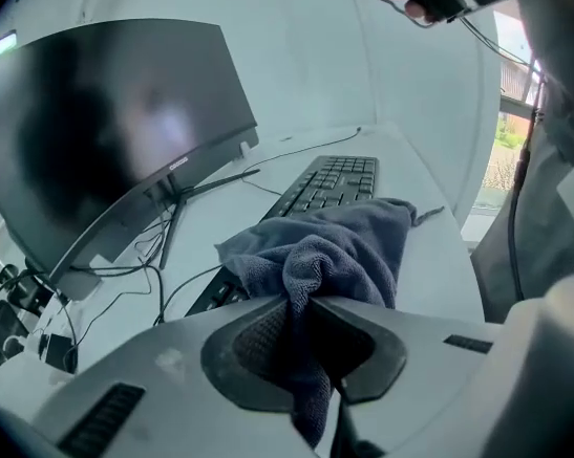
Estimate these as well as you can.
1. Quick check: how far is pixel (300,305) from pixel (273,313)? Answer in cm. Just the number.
2.3
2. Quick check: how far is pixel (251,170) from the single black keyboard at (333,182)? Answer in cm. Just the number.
28.7
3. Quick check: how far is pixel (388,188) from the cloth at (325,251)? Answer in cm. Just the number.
20.5
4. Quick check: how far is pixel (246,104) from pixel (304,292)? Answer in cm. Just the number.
54.6
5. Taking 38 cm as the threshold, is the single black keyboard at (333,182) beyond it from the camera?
nope
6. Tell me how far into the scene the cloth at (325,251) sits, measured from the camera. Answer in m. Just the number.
0.103
